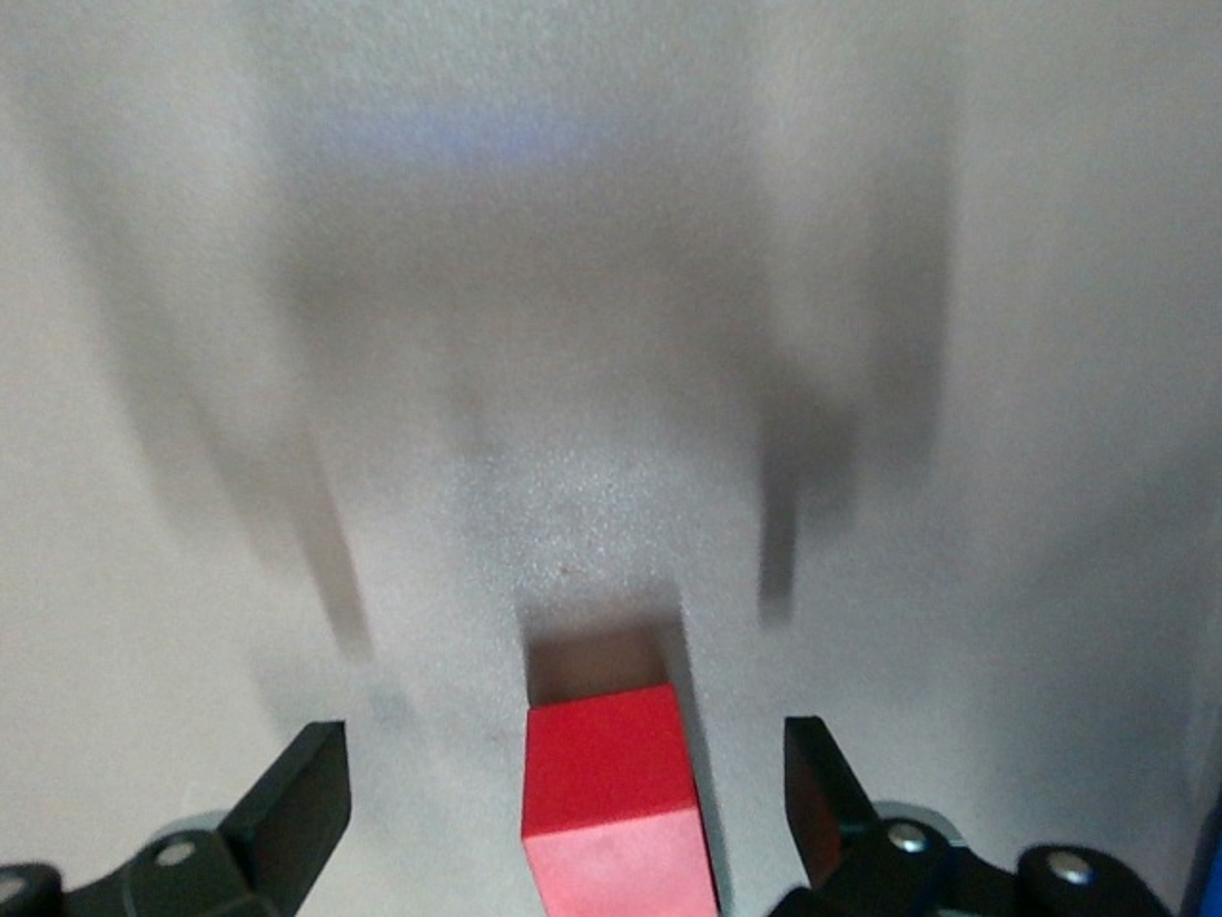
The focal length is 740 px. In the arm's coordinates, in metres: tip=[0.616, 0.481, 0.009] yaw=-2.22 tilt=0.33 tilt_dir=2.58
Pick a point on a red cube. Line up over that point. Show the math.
Red cube: at (613, 831)
Spot straight below the gripper: (566, 730)
Error right in the picture ≈ 0.010 m
Error up in the picture ≈ -0.001 m
Picture right, in the arm's axes = (cos(yaw), sin(yaw)) = (cos(-2.22), sin(-2.22)) = (-0.605, -0.797)
Picture up, in the arm's axes = (-sin(yaw), cos(yaw)) = (0.797, -0.605)
Move = error right × picture right + error up × picture up = 0.010 × (-0.605, -0.797) + (-0.001) × (0.797, -0.605) = (-0.007, -0.007) m
Goal = tip + move = (0.616, 0.481) + (-0.007, -0.007) = (0.609, 0.474) m
Distance to move = √((-0.007)² + (-0.007)²) = 0.010 m
Lined up to begin with (within 0.02 m)? 0.010 < 0.02, so yes
